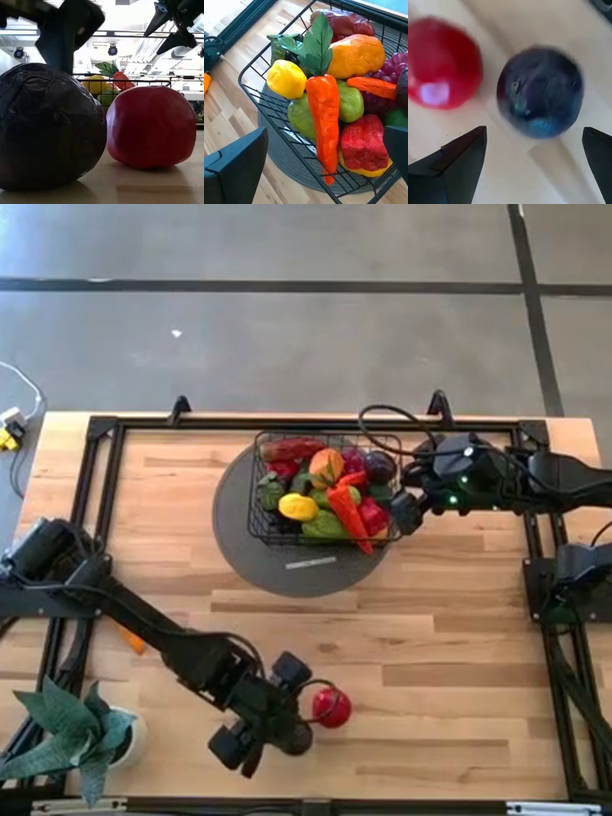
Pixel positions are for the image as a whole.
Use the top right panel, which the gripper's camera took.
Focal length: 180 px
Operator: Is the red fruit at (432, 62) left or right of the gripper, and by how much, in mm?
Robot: 65 millimetres left.
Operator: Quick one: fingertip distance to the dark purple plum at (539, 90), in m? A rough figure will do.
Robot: Approx. 0.03 metres.
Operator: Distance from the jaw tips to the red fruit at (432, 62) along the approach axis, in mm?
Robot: Approx. 18 millimetres.
